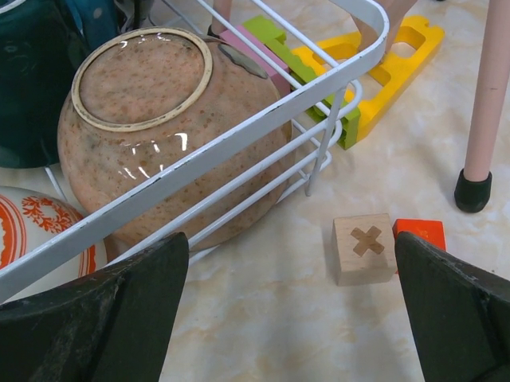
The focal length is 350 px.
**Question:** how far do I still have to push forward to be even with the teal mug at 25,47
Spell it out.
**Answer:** eight centimetres

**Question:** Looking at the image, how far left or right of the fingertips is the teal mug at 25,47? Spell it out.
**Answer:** left: thirteen centimetres

